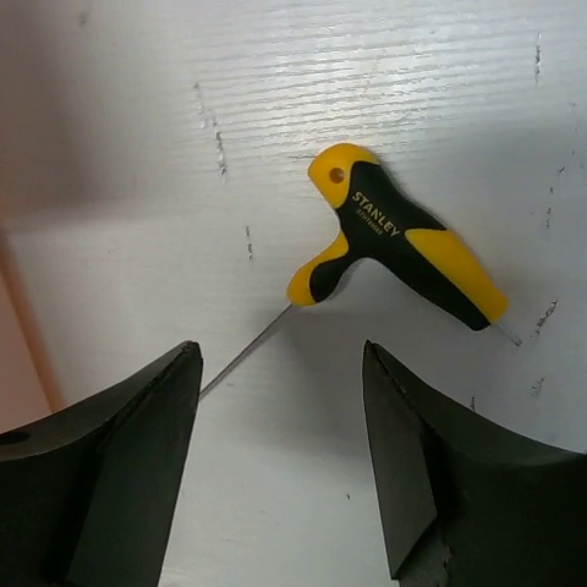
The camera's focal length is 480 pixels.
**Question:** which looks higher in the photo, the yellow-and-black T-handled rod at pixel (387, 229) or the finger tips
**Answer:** the yellow-and-black T-handled rod at pixel (387, 229)

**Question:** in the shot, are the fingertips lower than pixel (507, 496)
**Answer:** no

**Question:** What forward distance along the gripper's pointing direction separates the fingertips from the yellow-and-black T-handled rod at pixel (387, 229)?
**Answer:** 1.2 inches

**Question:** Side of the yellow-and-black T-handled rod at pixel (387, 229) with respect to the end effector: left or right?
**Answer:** right

